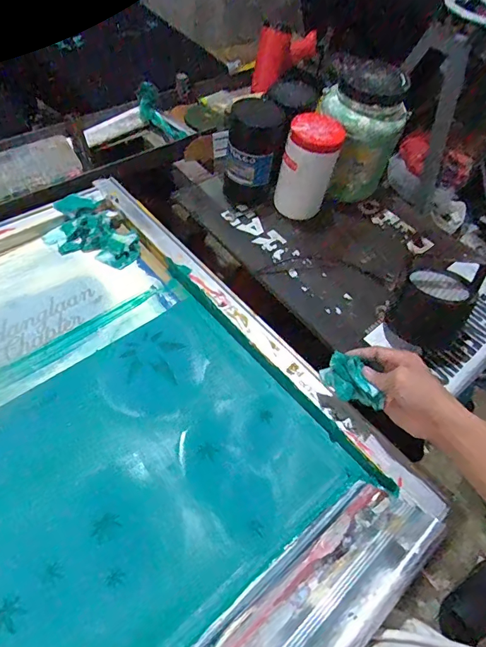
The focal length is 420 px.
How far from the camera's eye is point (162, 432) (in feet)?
1.757

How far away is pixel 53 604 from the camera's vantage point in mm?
422

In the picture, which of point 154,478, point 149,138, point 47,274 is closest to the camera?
point 154,478

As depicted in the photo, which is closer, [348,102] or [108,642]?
[108,642]

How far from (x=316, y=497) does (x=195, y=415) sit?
181mm

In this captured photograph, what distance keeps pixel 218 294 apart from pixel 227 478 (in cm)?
27.3

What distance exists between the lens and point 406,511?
1.480ft

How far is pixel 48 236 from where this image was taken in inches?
28.31

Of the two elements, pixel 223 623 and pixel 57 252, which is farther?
pixel 57 252

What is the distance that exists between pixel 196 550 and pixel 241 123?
2.164 feet

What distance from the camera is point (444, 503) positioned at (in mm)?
482

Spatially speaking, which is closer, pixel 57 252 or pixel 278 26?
pixel 57 252

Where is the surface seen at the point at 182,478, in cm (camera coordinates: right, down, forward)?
(-7.3, 18.6, 50.3)

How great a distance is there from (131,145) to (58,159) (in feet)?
0.571

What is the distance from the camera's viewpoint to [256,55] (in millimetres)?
1033

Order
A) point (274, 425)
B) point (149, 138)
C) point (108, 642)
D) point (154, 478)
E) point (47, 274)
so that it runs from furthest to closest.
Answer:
point (149, 138) > point (47, 274) > point (274, 425) > point (154, 478) > point (108, 642)

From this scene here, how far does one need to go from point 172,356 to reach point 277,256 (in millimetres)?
287

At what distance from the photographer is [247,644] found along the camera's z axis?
383mm

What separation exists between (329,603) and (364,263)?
55.4 cm

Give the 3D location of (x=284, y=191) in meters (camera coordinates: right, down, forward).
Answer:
(0.078, -0.249, 0.791)

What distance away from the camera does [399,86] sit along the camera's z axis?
740 mm

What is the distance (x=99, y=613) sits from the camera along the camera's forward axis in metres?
0.424

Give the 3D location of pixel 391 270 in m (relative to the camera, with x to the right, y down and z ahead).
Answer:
(0.262, -0.094, 0.740)
